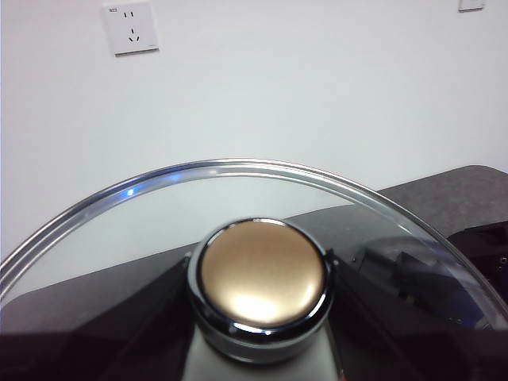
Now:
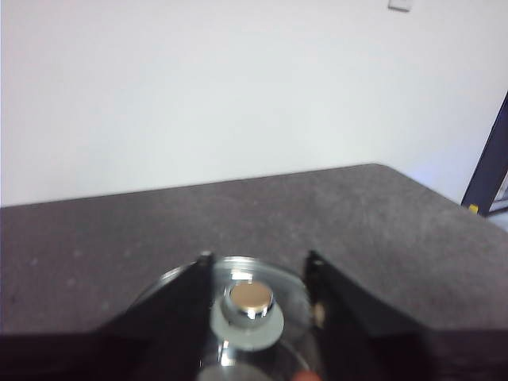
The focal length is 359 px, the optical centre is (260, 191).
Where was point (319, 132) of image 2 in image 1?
[405, 146]
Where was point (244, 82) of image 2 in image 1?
[324, 117]
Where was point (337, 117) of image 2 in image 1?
[422, 129]
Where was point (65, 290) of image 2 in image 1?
hidden
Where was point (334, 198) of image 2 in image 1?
[430, 211]
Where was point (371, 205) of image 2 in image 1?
[472, 214]
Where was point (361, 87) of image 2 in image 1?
[443, 95]
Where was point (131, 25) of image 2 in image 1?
[224, 94]
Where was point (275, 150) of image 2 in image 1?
[363, 171]
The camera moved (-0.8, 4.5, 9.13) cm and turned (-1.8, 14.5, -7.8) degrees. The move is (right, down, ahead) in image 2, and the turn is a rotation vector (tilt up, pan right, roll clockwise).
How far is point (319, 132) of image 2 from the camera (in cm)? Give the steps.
Match in image 1: (405, 146)
Lens distortion: small
Without the rotation = (405, 146) rotated by (1.8, -14.5, 7.8) degrees = (313, 151)
Disparity in y = 151 - 132 = 19 px
Pixels from centre = 151 - 191 = -40 px
Depth = (focal length · move down - pixels from centre · move ahead) / disparity = (359 · 4.5 - (-40) · 9.13) / 19 = (1615.5 - (-365.2)) / 19 = 1980.7 / 19 = 104.2 cm
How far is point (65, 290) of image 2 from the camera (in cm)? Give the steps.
Match in image 1: hidden, so can't triangulate
Depth by eye ≈ 56.2 cm
